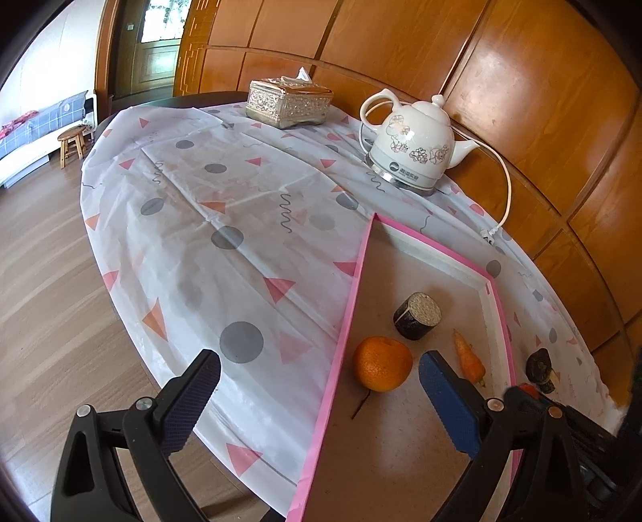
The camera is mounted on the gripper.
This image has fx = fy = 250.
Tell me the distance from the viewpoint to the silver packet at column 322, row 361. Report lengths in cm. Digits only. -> not in this picture
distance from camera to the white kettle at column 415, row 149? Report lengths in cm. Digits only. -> 35.5
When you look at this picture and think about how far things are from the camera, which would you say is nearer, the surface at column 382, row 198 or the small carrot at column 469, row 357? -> small carrot at column 469, row 357
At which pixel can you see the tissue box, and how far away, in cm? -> column 289, row 102, 39.9cm
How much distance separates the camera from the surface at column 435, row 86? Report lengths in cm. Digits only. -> 38.1
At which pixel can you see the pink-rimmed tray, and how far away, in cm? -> column 352, row 305, 17.1cm
